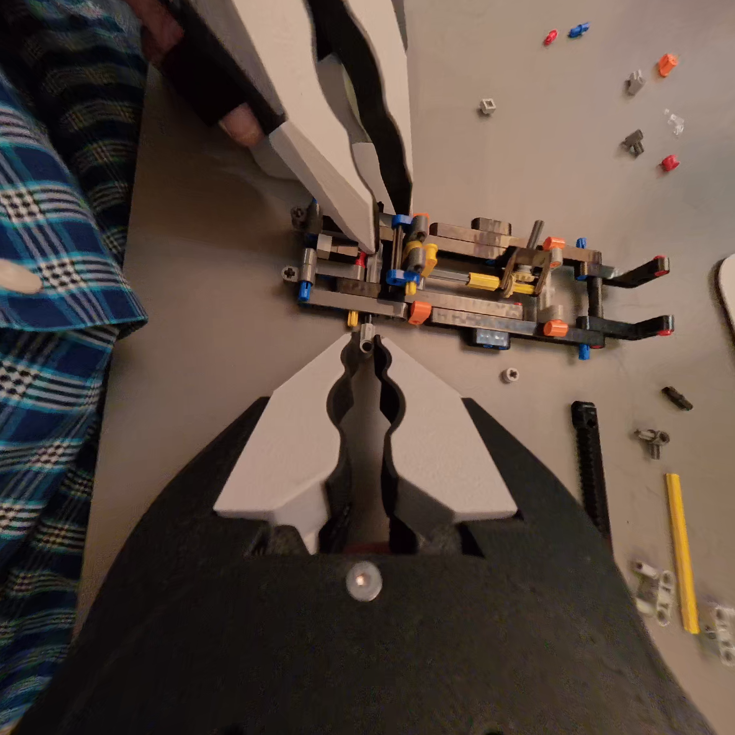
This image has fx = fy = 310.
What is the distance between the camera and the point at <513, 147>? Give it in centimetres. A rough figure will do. About 20 centimetres
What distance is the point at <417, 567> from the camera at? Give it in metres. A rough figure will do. About 0.05 metres
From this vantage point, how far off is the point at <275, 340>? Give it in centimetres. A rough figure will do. About 15 centimetres
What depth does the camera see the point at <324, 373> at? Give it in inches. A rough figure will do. About 4 inches
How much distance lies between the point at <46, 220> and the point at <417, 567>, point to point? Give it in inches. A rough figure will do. About 5 inches
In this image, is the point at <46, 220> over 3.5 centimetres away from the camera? Yes
